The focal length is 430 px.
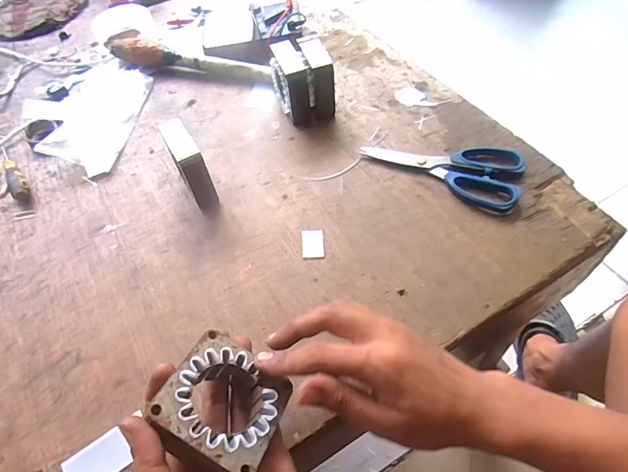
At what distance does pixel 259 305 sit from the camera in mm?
407

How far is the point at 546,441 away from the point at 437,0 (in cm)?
239.9

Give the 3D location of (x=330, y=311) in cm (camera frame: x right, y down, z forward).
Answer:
(1.1, 5.3, 29.6)

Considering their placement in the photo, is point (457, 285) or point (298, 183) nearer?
point (457, 285)

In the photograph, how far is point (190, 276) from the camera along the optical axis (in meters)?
0.432

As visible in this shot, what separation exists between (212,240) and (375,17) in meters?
2.272

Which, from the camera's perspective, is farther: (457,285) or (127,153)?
(127,153)

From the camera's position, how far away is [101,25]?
0.685 m

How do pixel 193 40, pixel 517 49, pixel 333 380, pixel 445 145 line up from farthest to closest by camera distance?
pixel 517 49, pixel 193 40, pixel 445 145, pixel 333 380

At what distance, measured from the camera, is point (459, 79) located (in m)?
2.385

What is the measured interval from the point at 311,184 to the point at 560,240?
10.37 inches

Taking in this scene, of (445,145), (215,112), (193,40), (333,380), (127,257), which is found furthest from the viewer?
(193,40)

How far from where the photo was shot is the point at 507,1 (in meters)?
2.071

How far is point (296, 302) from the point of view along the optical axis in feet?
1.325

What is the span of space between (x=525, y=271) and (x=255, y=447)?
0.292m

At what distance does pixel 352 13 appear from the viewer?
2306 millimetres

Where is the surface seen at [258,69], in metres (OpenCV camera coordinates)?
(-0.078, -0.234, 0.597)

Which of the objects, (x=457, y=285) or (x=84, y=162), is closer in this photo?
(x=457, y=285)

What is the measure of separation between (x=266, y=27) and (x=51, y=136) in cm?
33.4

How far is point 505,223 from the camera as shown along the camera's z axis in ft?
1.433

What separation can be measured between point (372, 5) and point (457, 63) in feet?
1.837

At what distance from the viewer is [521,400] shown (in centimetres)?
28.9

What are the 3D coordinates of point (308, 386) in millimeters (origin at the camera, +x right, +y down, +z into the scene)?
(-4, 93, 264)
